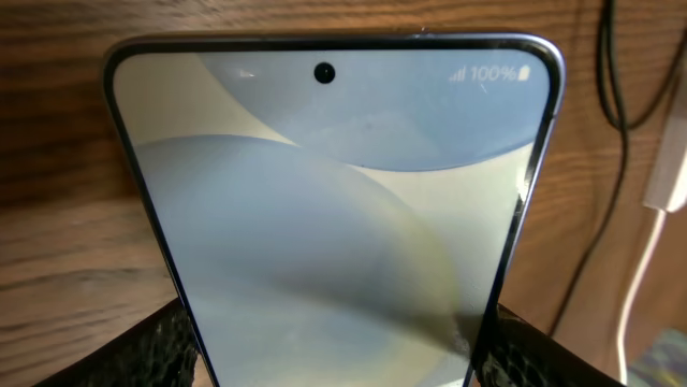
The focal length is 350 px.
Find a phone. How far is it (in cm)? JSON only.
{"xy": [335, 154], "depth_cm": 6.8}
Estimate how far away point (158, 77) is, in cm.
6.1
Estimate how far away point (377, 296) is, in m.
0.085
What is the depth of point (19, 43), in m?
0.090
